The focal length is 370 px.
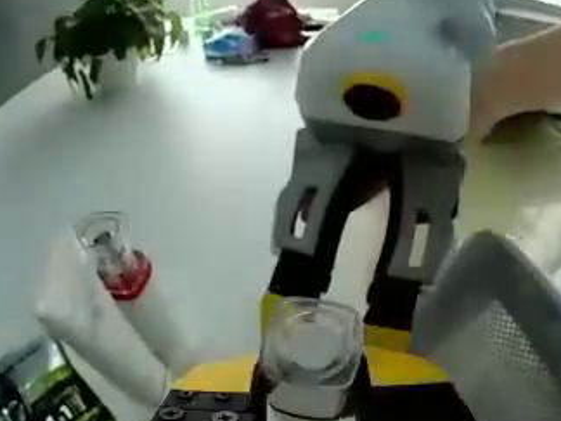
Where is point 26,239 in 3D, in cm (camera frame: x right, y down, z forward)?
(-38.8, 5.2, 46.1)

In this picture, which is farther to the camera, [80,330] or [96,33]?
[96,33]

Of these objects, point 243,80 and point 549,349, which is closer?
point 549,349

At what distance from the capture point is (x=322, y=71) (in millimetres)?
132

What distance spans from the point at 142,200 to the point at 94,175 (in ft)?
0.471

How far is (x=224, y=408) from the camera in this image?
7.9 centimetres

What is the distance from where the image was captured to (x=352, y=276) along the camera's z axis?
1.255 feet

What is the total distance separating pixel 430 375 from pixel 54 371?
0.372m

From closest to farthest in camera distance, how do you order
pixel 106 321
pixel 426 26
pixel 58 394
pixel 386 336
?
pixel 426 26 → pixel 386 336 → pixel 106 321 → pixel 58 394

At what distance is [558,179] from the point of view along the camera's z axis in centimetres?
160.7

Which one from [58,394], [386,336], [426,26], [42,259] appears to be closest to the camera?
[426,26]

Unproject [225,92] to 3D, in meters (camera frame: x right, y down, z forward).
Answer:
(-0.128, -0.268, 0.805)

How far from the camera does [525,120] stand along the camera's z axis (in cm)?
212.4

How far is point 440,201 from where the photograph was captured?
0.518ft

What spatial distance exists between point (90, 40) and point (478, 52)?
913 mm

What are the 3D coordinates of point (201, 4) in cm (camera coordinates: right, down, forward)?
(-35.3, -87.2, 136.8)

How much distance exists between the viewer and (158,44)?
2.783 ft

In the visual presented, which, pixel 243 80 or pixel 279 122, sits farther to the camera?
pixel 243 80

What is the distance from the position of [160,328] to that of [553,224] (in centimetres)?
176.7

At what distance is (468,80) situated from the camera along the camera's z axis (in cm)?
12.8

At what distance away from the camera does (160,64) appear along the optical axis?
1.049 metres

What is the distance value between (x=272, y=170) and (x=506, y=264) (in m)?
0.392

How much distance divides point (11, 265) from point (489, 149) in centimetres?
221.8
